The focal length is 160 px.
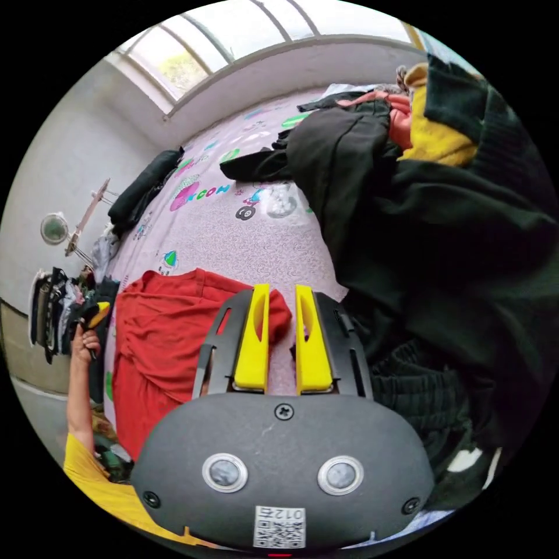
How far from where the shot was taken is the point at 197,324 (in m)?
0.265

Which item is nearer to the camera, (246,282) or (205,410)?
(205,410)

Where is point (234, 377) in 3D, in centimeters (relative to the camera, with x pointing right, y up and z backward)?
(-1.9, -3.8, -6.0)

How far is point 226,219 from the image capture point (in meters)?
0.361

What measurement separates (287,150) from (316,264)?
24.3cm

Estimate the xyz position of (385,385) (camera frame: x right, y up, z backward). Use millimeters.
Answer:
(101, -96, -121)

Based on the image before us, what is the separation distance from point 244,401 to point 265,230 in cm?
29.4

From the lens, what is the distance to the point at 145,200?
74.0cm

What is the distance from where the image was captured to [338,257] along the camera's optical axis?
6.93 inches

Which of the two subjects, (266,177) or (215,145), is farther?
(215,145)

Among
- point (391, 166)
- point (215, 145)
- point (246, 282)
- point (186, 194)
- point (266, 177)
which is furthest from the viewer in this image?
point (215, 145)

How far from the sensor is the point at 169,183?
0.751 meters

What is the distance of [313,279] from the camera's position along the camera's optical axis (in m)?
0.236

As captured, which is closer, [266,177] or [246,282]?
[246,282]

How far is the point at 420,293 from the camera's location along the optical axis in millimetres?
149

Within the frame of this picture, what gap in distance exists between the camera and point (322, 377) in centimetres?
6.0

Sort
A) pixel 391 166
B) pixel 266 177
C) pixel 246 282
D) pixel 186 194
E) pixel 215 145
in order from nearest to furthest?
pixel 391 166 → pixel 246 282 → pixel 266 177 → pixel 186 194 → pixel 215 145

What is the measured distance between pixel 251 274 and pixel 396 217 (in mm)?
233

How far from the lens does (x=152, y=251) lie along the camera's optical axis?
474mm

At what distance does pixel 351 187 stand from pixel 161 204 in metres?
0.882

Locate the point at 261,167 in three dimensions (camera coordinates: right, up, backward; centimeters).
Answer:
(-4.8, 29.3, -34.4)

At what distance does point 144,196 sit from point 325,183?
1162 millimetres
